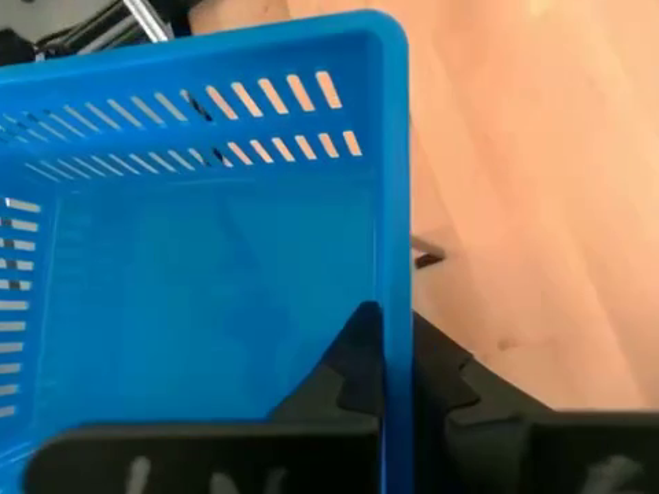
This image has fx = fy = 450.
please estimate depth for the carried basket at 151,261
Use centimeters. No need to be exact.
approx. 20 centimetres

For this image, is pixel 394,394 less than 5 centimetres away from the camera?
no

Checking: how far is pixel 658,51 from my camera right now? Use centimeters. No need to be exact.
approx. 38 centimetres

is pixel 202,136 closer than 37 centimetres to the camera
yes

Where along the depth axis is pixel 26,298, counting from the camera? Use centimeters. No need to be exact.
approx. 20 centimetres

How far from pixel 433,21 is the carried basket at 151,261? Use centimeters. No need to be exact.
approx. 42 centimetres

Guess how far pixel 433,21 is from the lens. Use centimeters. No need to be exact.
approx. 47 centimetres

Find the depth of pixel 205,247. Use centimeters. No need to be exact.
approx. 19 centimetres

